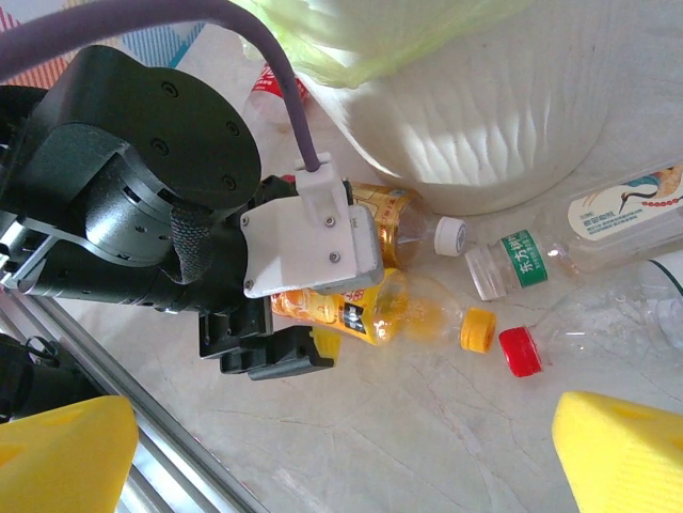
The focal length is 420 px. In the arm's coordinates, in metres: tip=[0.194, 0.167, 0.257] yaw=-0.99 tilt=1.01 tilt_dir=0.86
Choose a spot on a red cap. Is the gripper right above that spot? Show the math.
Red cap: pixel (520, 350)
Where the gripper would land: (485, 458)
Gap right in the picture ≈ 0.038 m
Gap up in the picture ≈ 0.061 m
Picture right, in the arm's axes = (cos(yaw), sin(yaw)) = (cos(-0.99), sin(-0.99)) = (0.549, -0.836)
Picture up, in the arm's axes = (-sin(yaw), cos(yaw)) = (0.836, 0.549)
Move = gap right × picture right + gap up × picture up = 0.038 × (0.549, -0.836) + 0.061 × (0.836, 0.549) = (0.072, 0.002) m
New position = tip + move = (0.194, 0.167) + (0.072, 0.002) = (0.266, 0.169) m
Length of the move = √(0.072² + 0.002²) = 0.072 m
Lined up (within 0.02 m)? 0.072 ≥ 0.02, so no
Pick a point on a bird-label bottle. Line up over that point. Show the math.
Bird-label bottle: pixel (623, 207)
Where the gripper would land: (485, 458)
Gap right in the picture ≈ 0.115 m
Gap up in the picture ≈ 0.137 m
Picture right, in the arm's axes = (cos(yaw), sin(yaw)) = (cos(-0.99), sin(-0.99)) = (0.549, -0.836)
Picture up, in the arm's axes = (-sin(yaw), cos(yaw)) = (0.836, 0.549)
Move = gap right × picture right + gap up × picture up = 0.115 × (0.549, -0.836) + 0.137 × (0.836, 0.549) = (0.178, -0.021) m
New position = tip + move = (0.194, 0.167) + (0.178, -0.021) = (0.372, 0.146) m
Length of the move = √(0.178² + (-0.021)²) = 0.179 m
Lined up to begin with (within 0.02 m)? 0.179 ≥ 0.02, so no
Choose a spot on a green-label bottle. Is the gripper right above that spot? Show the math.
Green-label bottle: pixel (525, 262)
Where the gripper would land: (485, 458)
Gap right in the picture ≈ 0.053 m
Gap up in the picture ≈ 0.119 m
Picture right, in the arm's axes = (cos(yaw), sin(yaw)) = (cos(-0.99), sin(-0.99)) = (0.549, -0.836)
Picture up, in the arm's axes = (-sin(yaw), cos(yaw)) = (0.836, 0.549)
Move = gap right × picture right + gap up × picture up = 0.053 × (0.549, -0.836) + 0.119 × (0.836, 0.549) = (0.129, 0.021) m
New position = tip + move = (0.194, 0.167) + (0.129, 0.021) = (0.323, 0.188) m
Length of the move = √(0.129² + 0.021²) = 0.131 m
Lined up (within 0.02 m)? 0.131 ≥ 0.02, so no
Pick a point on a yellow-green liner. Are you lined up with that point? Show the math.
Yellow-green liner: pixel (353, 36)
Where the gripper would land: (485, 458)
Gap right in the picture ≈ -0.003 m
Gap up in the picture ≈ 0.172 m
Picture right, in the arm's axes = (cos(yaw), sin(yaw)) = (cos(-0.99), sin(-0.99)) = (0.549, -0.836)
Picture up, in the arm's axes = (-sin(yaw), cos(yaw)) = (0.836, 0.549)
Move = gap right × picture right + gap up × picture up = -0.003 × (0.549, -0.836) + 0.172 × (0.836, 0.549) = (0.142, 0.097) m
New position = tip + move = (0.194, 0.167) + (0.142, 0.097) = (0.336, 0.264) m
Length of the move = √(0.142² + 0.097²) = 0.172 m
Lined up (within 0.02 m)? 0.172 ≥ 0.02, so no
